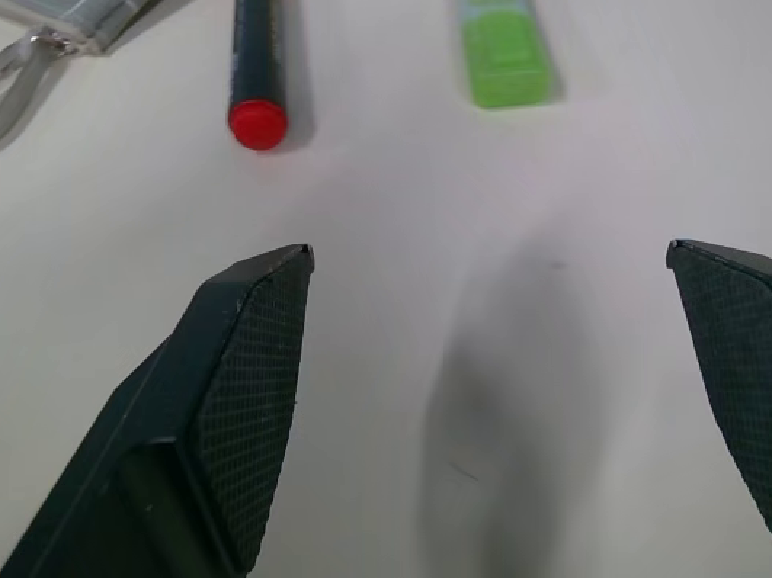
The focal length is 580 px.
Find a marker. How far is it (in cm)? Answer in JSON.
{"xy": [258, 44], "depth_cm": 19.9}
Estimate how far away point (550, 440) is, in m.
0.128
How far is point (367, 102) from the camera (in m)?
0.205
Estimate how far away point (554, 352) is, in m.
0.141
